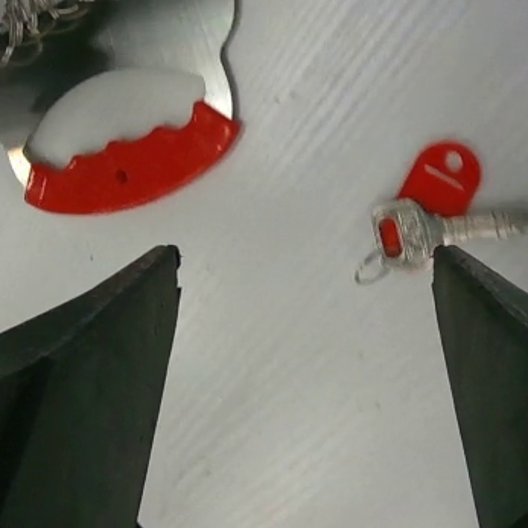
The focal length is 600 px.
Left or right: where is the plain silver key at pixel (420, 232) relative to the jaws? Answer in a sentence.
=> Measured against the claw, the plain silver key at pixel (420, 232) lies right.
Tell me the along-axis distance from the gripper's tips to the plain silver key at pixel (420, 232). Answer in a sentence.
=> The approach-axis offset between the TCP and the plain silver key at pixel (420, 232) is 3.3 cm.
